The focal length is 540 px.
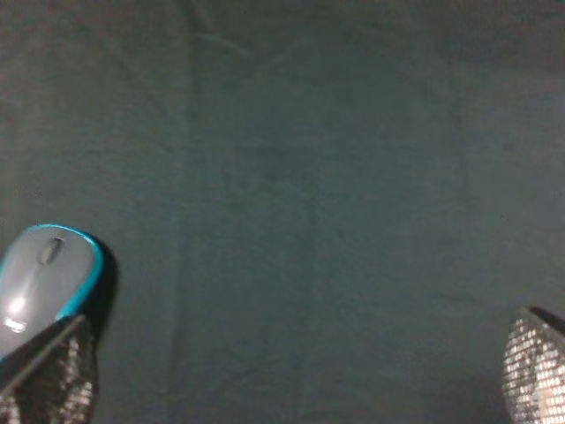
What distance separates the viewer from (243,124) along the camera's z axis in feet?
1.32

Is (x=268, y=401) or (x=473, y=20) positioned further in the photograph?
(x=473, y=20)

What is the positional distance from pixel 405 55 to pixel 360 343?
0.720 ft

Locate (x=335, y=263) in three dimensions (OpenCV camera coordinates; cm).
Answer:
(3.7, 3.7, 38.5)

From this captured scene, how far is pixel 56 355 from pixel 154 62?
343 millimetres

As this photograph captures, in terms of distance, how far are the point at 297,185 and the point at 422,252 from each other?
102 millimetres

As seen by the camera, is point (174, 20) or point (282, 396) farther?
point (174, 20)

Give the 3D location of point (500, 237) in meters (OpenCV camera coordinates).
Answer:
(0.156, 0.018, 0.391)

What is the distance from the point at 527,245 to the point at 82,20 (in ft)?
1.22

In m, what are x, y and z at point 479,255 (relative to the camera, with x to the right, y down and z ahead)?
(0.140, 0.031, 0.388)

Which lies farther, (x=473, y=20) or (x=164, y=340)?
(x=473, y=20)

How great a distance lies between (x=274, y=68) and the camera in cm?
41.1

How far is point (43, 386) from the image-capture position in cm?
9.8

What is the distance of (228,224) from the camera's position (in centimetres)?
38.8

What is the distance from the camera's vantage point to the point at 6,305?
0.33m

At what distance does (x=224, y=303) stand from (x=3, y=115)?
0.700 ft

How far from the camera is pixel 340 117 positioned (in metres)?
0.41

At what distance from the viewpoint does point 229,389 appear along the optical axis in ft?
1.21

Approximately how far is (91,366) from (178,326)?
261 millimetres

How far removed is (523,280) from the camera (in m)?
0.39

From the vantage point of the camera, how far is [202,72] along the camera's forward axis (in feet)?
1.34
